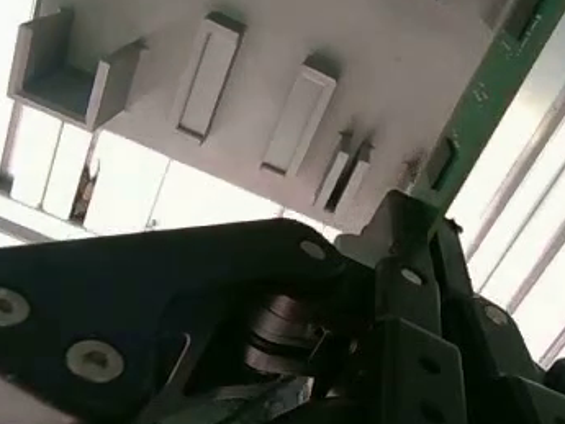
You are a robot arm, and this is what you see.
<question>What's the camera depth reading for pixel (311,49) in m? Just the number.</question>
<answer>0.303</answer>
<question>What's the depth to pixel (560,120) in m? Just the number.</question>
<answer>0.306</answer>
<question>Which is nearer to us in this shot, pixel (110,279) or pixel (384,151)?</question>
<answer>pixel (110,279)</answer>
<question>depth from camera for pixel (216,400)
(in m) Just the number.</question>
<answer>0.105</answer>
